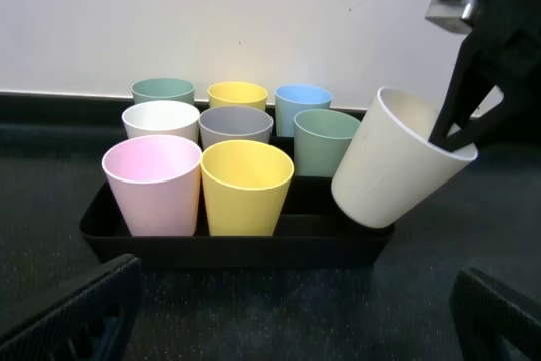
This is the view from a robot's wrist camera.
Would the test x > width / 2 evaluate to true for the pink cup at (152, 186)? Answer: No
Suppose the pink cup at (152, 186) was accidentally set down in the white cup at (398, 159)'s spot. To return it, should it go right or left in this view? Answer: Left
